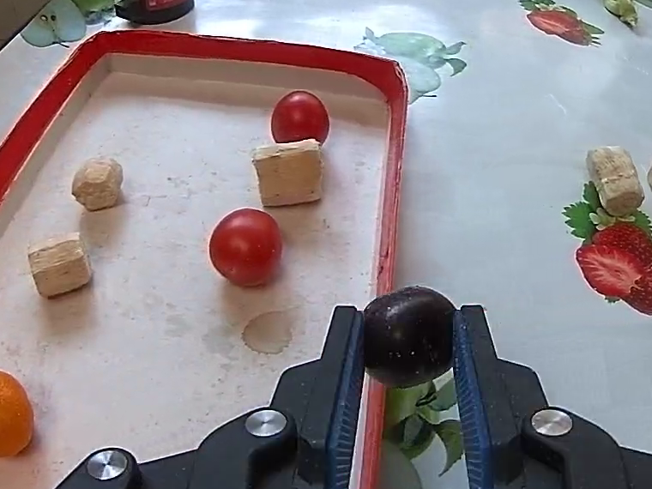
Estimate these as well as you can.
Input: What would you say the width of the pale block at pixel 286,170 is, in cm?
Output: 3.1 centimetres
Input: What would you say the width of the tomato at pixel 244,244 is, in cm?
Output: 3.1 centimetres
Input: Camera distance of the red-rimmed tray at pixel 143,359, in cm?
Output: 19.0 centimetres
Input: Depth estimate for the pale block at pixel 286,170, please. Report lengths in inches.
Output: 9.5 inches
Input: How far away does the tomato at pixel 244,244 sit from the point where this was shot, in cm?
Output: 20.9 centimetres
